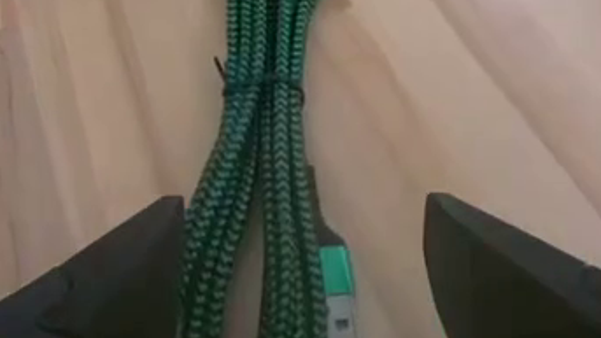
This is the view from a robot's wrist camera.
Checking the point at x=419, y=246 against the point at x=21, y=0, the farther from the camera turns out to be the point at x=21, y=0.
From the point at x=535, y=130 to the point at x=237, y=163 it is 7.7 centimetres.
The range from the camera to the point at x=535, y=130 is 14.9 centimetres.
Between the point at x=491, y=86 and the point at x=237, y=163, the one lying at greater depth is the point at x=491, y=86.
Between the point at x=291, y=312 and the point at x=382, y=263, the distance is 2.6 centimetres.
